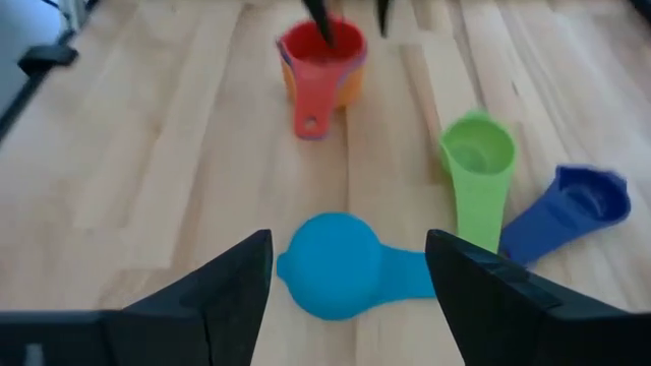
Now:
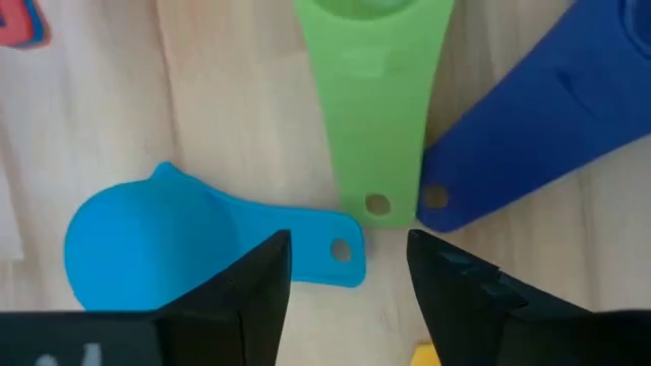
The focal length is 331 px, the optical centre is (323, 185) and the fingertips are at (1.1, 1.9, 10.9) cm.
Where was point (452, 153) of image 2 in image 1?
[512, 232]
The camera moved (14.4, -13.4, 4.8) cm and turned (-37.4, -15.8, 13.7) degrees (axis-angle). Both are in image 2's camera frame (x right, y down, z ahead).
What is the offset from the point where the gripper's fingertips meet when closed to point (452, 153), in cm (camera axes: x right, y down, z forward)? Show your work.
Match in image 1: (512, 232)
Lens distortion: small
With the camera's turn undone = (512, 232) rotated by (37.4, 15.8, -13.7) degrees = (704, -114)
Shift in y = -114 - 153 = -267 px
Pixels from centre = -114 - 185 = -299 px
Depth = (focal length · move down - pixels from centre · move ahead) / shift = (331 · (-13.4) - (-299) · 4.8) / (-267) = (-4435.4 - (-1435.2)) / (-267) = -3000.2 / (-267) = 11.2 cm
Right of the camera = (x - centre x) · depth / focal length = (452 - 323) · 11.2 / 331 = 4.4 cm
Down from the camera = (y - centre y) · depth / focal length = (153 - 185) · 11.2 / 331 = -1.1 cm
From the fingertips = (right, down, depth) - fingertips = (4.4, -1.1, 11.2) - (1.1, 1.9, 10.9) = (3.3, -3.0, 0.3) cm
Is that point where the fingertips would close? no
